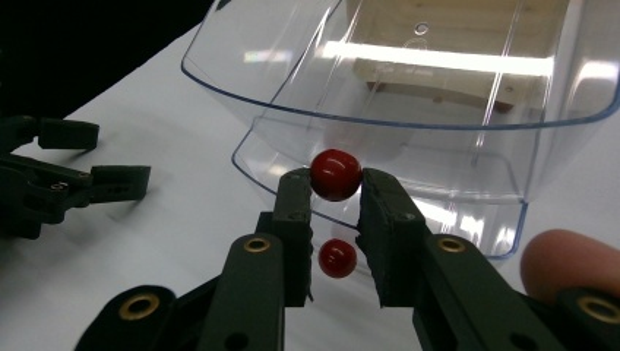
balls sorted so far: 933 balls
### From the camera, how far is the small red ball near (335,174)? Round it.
Approximately 10 centimeters.

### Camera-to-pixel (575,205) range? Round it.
The camera is 17 centimeters from pixel (575,205).

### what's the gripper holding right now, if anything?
a shiny red ball

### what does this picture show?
a dark gripper holding a red ball in front of a clear plastic container on a white surface, with a second red ball nearby.

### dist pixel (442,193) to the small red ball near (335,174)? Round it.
Around 12 centimeters, point to point.

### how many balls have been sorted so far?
933 balls have been sorted so far.

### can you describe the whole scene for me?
dark gripper jaws are pinching a shiny red ball over a white surface, with another red ball just below it. behind them is a clear plastic container with dividers and something beige in it. a fingertip shows at the right, and another dark gripper-like part is at the left.

